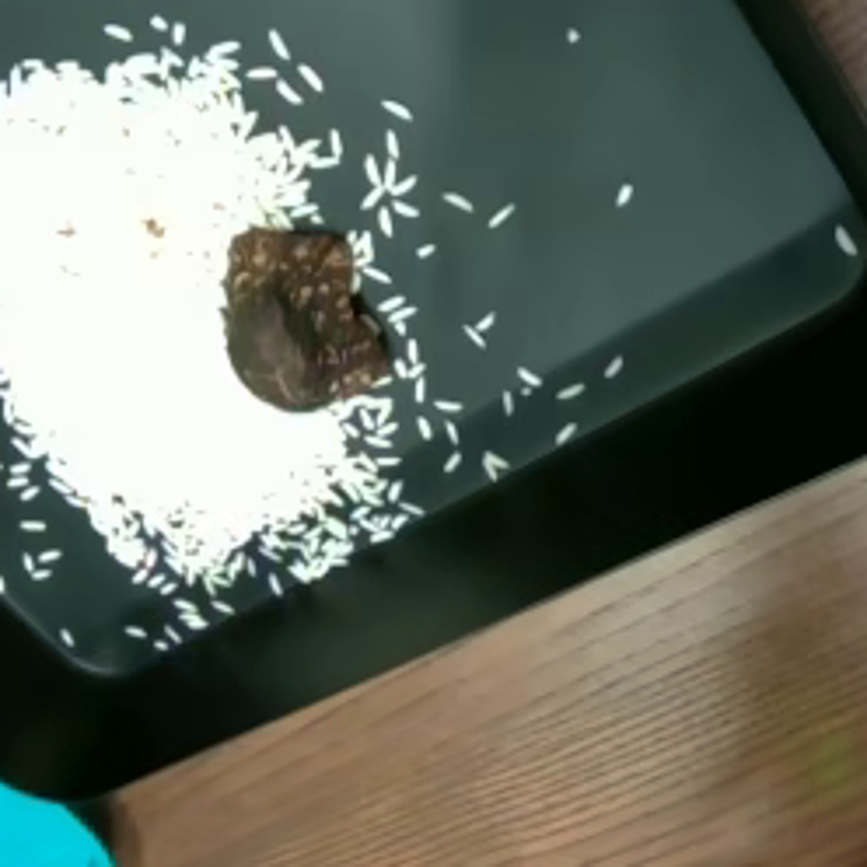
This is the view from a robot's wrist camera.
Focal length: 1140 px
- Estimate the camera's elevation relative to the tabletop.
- Roughly 23.1 cm
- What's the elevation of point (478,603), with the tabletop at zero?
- Roughly 2.7 cm
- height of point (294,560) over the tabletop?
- Roughly 0.0 cm
